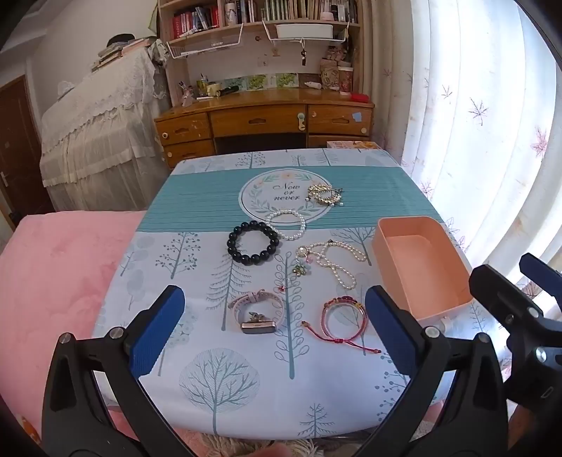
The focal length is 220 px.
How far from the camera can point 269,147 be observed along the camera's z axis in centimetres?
109.8

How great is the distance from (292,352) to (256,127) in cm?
101.6

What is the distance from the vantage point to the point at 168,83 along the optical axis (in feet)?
3.446

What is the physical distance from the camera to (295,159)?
568 mm

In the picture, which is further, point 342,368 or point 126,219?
point 126,219

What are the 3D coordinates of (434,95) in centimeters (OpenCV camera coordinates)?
(48.4, -37.9, 43.9)

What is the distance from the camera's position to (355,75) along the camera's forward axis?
1.033 meters

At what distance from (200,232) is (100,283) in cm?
38.8

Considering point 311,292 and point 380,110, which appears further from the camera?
point 380,110

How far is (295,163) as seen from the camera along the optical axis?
1.816 ft

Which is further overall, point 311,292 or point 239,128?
point 239,128

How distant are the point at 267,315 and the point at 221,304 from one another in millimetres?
66

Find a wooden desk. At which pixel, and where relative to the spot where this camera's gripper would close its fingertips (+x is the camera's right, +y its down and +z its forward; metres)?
(263,119), offset (-0.059, -0.532, 0.856)

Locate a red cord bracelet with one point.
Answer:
[346,315]

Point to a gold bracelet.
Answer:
(325, 194)

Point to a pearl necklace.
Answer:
[333, 266]

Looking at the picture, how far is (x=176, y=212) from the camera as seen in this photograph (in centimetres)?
43.4

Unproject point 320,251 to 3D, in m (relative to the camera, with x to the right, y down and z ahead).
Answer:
(0.071, 0.049, 0.335)

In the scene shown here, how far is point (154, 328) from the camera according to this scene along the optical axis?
0.226 ft

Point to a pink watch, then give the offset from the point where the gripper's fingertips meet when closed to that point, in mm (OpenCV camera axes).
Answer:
(256, 313), offset (-23, 83, 123)

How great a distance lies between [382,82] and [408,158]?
0.452m

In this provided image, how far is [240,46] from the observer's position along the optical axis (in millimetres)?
1120

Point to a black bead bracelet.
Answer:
(254, 243)
